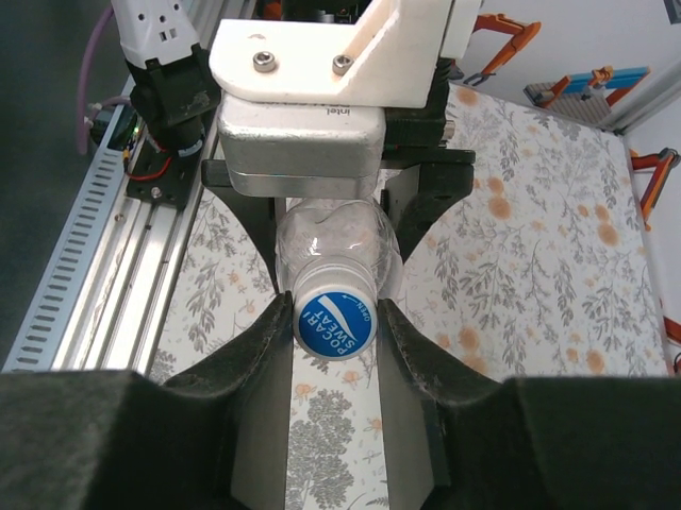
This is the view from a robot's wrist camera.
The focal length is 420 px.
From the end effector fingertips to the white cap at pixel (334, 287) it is 15 millimetres.
